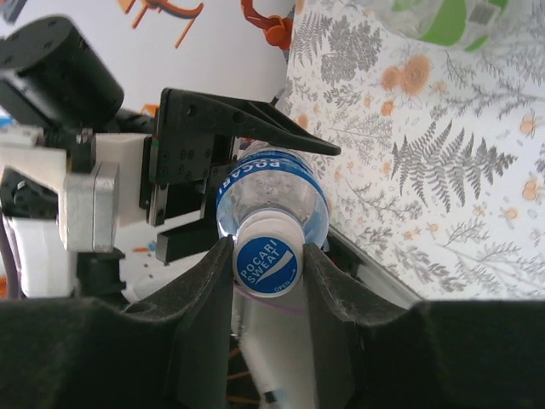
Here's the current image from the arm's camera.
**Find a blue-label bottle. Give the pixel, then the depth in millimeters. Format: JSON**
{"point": [281, 192], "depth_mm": 166}

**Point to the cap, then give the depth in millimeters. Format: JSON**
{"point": [266, 265], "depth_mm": 132}

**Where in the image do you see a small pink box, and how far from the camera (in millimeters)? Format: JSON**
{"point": null, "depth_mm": null}

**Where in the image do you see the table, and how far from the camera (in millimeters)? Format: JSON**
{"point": [443, 170], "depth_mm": 380}

